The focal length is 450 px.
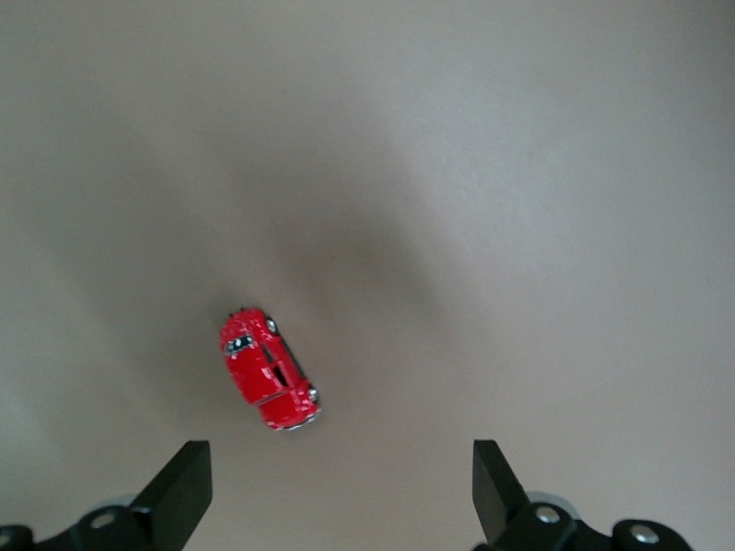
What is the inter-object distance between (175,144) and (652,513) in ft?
1.25

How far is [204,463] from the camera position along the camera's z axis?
5.75 inches

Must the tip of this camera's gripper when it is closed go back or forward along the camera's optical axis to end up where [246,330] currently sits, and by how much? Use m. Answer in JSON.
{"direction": "forward", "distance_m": 0.100}

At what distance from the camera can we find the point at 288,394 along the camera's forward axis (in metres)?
0.27

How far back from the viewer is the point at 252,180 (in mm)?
268

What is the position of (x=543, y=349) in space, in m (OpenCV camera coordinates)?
(0.105, 0.042, 0.270)

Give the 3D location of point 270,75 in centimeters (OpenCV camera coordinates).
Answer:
(-5.6, -11.5, 24.9)

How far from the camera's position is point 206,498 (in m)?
0.15

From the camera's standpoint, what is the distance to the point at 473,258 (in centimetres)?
26.2

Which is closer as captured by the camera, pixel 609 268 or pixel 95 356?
pixel 609 268

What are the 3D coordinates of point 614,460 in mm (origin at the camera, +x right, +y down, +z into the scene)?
(157, 116, 283)

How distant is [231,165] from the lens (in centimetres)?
26.7

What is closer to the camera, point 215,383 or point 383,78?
point 383,78

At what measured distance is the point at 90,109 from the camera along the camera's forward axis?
269 mm

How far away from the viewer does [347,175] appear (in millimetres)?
259

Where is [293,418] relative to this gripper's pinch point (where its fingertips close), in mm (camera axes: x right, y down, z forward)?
(-38, 23, 110)

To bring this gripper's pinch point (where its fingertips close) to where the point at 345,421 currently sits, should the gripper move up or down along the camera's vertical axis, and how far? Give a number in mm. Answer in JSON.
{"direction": "down", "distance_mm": 35}

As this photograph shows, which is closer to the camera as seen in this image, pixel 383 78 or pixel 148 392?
pixel 383 78

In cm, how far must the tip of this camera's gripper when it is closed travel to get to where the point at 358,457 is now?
16.2

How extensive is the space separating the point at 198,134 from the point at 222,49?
0.163 ft

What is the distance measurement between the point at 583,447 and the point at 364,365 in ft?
0.49

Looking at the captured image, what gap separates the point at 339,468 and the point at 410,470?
0.05 m

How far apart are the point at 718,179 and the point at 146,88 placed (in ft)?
1.05

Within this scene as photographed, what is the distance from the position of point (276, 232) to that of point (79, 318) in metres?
0.16

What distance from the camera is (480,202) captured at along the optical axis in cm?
25.2
